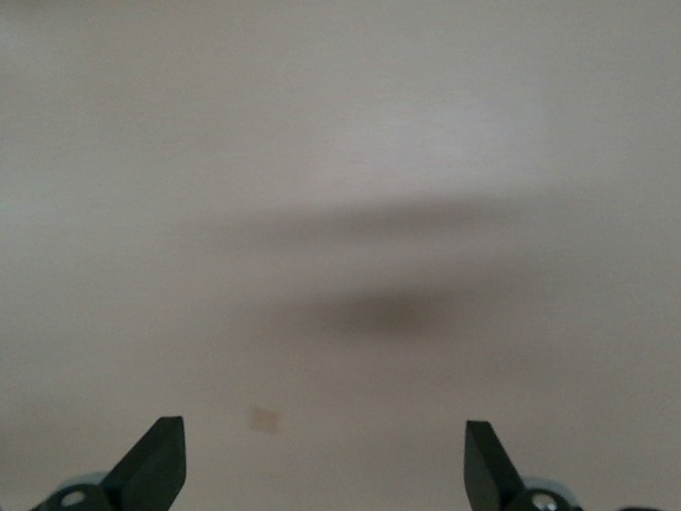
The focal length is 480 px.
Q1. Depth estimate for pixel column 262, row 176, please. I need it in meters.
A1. 0.428 meters

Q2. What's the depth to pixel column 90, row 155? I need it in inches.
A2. 17.8 inches

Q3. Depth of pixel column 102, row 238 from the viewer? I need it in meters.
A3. 0.462 meters

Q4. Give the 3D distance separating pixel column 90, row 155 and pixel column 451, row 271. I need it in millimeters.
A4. 349 millimeters

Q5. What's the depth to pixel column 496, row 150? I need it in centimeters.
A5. 39.3 centimeters

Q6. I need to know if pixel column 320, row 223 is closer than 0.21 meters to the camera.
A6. no

